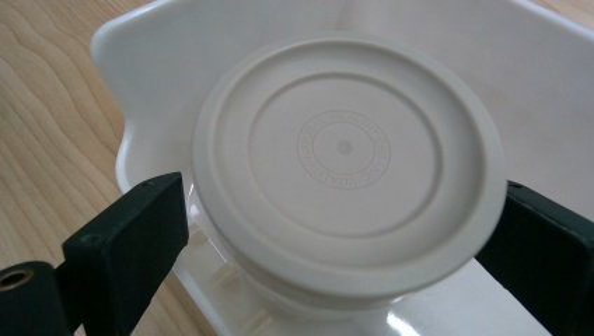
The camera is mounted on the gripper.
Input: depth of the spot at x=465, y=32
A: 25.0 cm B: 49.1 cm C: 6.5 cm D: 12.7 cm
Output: D: 12.7 cm
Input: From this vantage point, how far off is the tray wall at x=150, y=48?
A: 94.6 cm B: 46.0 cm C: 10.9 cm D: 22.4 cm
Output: C: 10.9 cm
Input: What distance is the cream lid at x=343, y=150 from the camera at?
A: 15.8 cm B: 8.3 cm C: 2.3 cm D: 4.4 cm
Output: B: 8.3 cm
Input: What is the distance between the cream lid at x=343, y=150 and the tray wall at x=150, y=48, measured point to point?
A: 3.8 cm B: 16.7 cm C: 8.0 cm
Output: C: 8.0 cm
